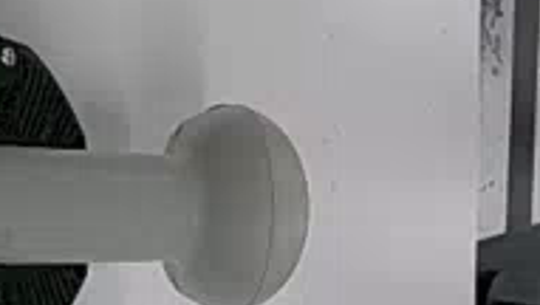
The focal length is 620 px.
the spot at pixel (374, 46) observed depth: 406 mm
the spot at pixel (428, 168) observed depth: 464 mm
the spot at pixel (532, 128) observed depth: 2856 mm
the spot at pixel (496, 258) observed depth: 2572 mm
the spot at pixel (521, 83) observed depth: 2729 mm
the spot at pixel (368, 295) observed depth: 405 mm
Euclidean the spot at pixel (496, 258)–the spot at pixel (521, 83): 786 mm
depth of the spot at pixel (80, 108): 242 mm
